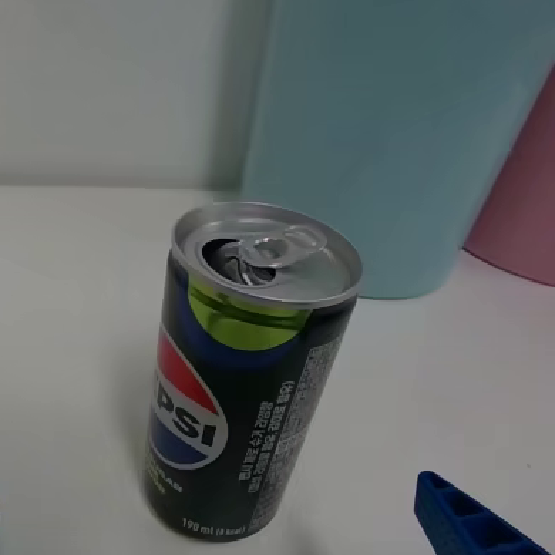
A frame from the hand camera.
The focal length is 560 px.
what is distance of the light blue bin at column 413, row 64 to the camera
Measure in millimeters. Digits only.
261
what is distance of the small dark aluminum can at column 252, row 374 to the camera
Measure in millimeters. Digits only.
144
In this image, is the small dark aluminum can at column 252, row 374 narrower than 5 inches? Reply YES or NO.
YES
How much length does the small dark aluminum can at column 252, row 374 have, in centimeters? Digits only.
11.3
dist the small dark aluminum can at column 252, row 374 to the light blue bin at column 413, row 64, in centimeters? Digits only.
20.0
